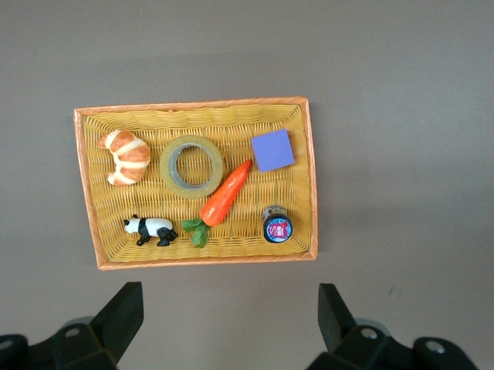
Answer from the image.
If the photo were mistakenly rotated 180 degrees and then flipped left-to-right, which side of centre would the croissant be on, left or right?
Left
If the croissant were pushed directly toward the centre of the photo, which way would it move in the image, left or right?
Right
